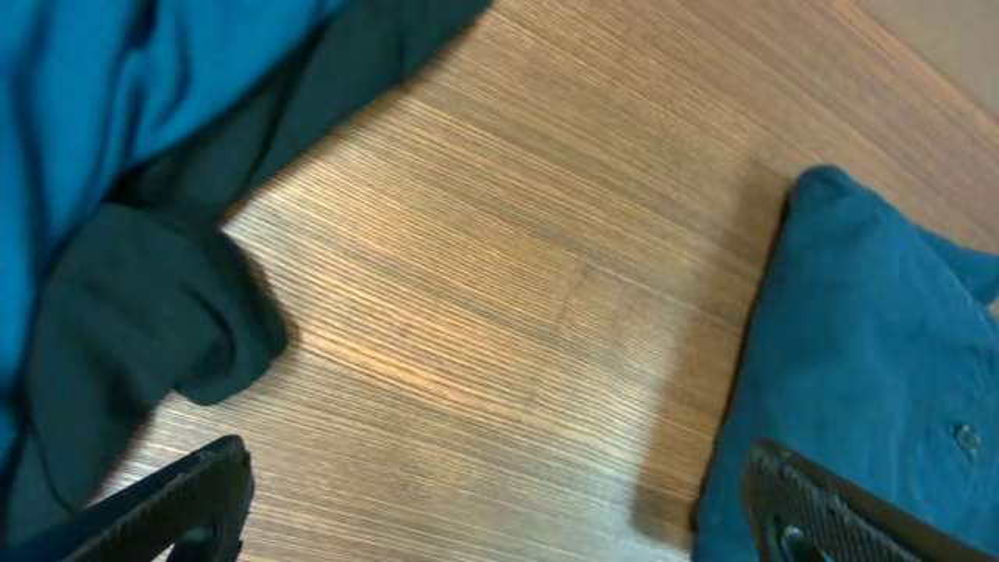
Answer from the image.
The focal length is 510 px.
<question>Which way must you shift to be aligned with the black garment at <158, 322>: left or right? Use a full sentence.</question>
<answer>The lateral correction needed for the black garment at <158, 322> is to the left.</answer>
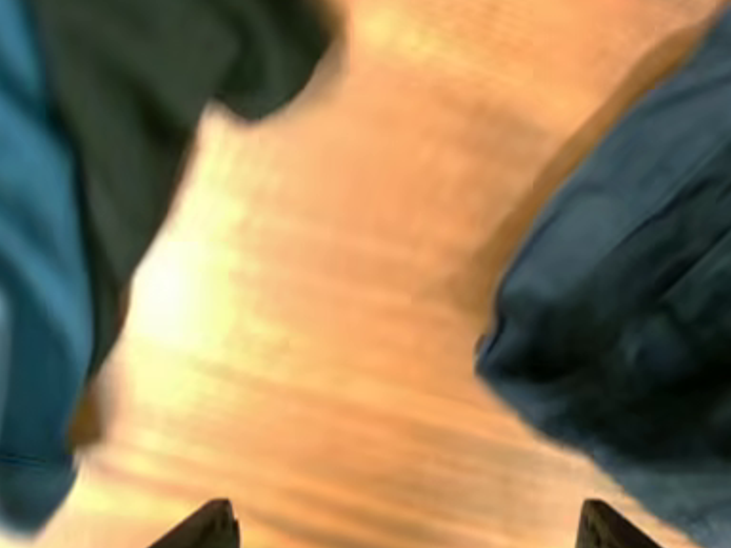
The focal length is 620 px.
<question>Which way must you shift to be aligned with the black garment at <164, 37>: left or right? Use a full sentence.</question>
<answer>The lateral correction needed for the black garment at <164, 37> is to the left.</answer>
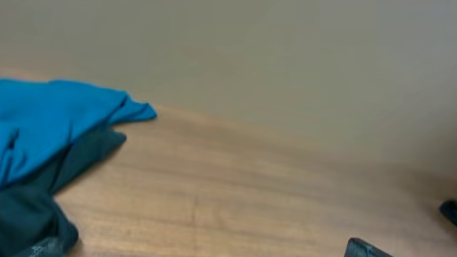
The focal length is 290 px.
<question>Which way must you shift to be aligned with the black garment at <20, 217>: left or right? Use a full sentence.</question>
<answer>The lateral correction needed for the black garment at <20, 217> is to the left.</answer>
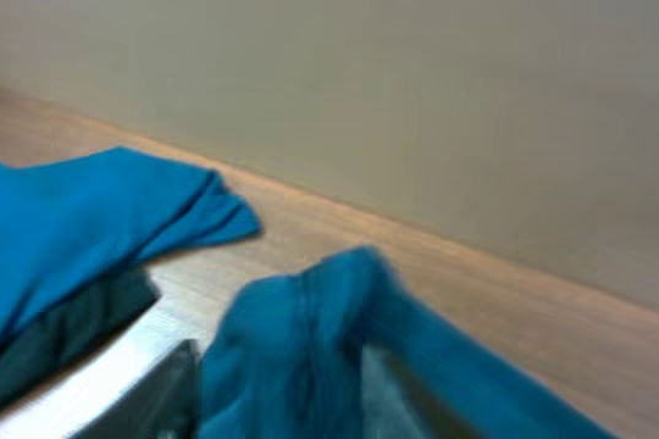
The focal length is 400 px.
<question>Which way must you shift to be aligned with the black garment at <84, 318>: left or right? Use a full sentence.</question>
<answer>The lateral correction needed for the black garment at <84, 318> is to the left.</answer>
